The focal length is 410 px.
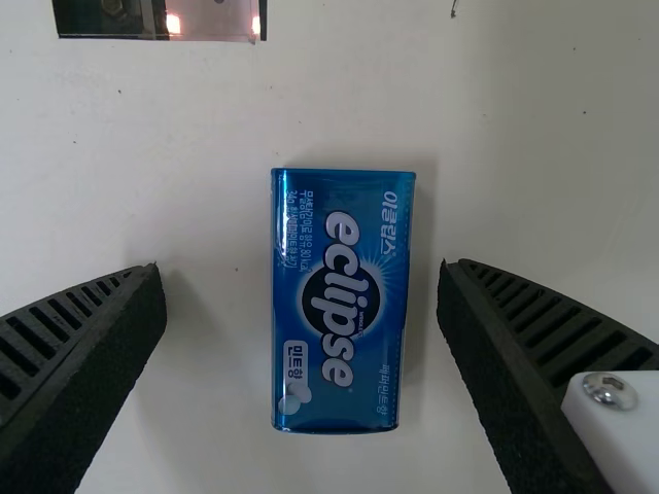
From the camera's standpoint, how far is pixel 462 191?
0.124 m

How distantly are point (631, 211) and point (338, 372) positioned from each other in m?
0.106

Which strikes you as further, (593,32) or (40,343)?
(593,32)

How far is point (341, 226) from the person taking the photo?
0.109 m

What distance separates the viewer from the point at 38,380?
6.8 cm

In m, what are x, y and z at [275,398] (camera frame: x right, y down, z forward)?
(-0.016, 0.045, 0.119)

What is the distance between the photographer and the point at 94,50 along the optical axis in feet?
0.374

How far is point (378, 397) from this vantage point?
0.118 meters

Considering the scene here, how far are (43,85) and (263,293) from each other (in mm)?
88

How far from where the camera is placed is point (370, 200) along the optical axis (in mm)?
108

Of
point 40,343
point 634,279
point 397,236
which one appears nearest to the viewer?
point 40,343

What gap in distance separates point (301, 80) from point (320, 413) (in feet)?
0.319

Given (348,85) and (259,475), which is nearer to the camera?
(348,85)

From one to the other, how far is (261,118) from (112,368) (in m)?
0.077

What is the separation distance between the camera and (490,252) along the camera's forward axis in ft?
0.423

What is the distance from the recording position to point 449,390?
14.0cm

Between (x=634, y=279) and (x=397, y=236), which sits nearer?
(x=397, y=236)

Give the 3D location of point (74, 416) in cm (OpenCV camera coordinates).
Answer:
(-4.5, 3.0, 7.0)

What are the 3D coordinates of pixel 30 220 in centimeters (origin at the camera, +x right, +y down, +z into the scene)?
(-9.3, -0.8, 12.3)

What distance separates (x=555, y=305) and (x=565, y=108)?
65mm

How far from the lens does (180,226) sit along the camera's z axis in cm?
12.6

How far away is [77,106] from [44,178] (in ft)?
0.080

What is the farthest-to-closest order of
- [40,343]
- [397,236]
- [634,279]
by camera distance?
[634,279] → [397,236] → [40,343]
